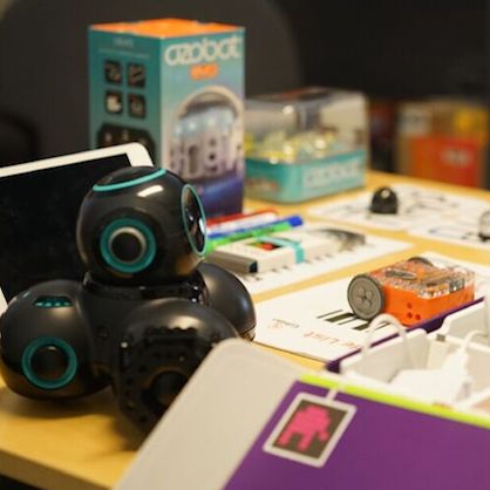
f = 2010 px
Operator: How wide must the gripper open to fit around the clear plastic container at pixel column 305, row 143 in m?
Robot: 0.13 meters.
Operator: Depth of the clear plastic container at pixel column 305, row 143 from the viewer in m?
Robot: 2.07 meters.
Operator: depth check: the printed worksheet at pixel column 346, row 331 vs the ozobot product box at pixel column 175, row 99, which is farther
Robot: The ozobot product box.
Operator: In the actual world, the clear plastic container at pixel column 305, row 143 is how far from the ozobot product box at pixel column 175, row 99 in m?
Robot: 0.25 meters.
